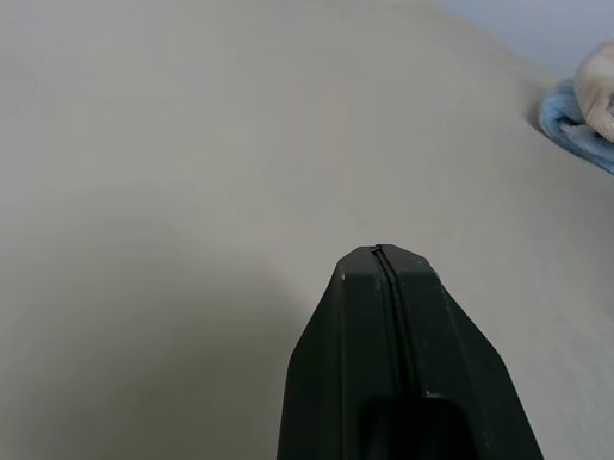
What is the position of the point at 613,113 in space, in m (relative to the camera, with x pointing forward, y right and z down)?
(0.385, 0.261, -0.099)

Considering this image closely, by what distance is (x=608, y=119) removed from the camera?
1.264ft

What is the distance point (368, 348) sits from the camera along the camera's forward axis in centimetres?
6.3

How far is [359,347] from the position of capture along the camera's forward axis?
6.3 cm

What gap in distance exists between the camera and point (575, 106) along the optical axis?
0.41m

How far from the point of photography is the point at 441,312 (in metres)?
0.07

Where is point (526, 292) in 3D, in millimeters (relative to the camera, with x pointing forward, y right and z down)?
(223, 106, 30)

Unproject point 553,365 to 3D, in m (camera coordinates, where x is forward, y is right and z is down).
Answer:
(0.194, 0.104, 0.057)

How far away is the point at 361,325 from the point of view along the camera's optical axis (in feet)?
0.21

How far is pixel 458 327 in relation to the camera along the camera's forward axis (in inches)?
2.66

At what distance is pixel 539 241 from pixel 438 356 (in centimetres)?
23.5

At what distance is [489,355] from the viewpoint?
2.57 inches

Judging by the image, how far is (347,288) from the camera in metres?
0.07
